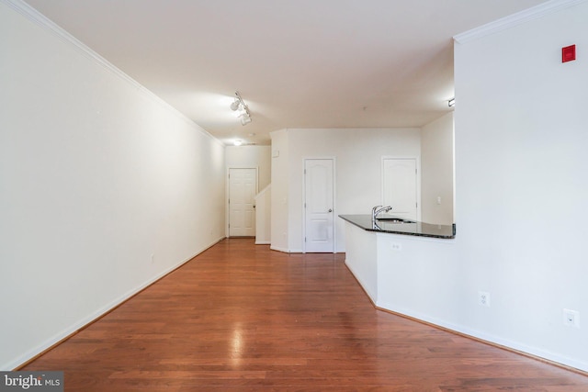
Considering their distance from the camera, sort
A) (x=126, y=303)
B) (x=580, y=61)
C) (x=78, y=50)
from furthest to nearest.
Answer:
1. (x=126, y=303)
2. (x=78, y=50)
3. (x=580, y=61)

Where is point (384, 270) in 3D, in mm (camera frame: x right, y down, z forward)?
(1017, 836, 2729)

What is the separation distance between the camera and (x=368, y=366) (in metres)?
1.77

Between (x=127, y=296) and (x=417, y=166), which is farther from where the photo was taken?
(x=417, y=166)

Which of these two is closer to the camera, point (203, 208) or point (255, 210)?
point (203, 208)

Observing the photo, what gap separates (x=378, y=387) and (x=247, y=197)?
6.18 m

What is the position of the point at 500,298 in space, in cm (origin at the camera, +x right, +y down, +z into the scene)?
(173, 86, 203)

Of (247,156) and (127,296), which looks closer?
(127,296)

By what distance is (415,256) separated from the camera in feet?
8.20

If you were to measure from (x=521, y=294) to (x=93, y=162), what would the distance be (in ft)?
13.3

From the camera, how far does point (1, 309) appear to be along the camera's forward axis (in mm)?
1644

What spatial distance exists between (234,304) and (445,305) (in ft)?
7.24

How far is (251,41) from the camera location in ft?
7.38

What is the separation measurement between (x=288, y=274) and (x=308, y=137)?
2.94 meters

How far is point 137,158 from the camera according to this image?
3.15 meters

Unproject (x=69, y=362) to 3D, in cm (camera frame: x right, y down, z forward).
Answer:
(-168, 124, 182)

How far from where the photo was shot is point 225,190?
23.7ft

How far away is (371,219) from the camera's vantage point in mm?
3477

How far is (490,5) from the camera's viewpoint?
1.85 m

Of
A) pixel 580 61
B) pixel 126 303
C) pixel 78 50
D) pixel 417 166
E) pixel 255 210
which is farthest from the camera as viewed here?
pixel 255 210

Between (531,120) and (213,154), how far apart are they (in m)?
5.77

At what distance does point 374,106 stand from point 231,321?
3713mm

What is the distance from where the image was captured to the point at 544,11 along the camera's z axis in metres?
1.85
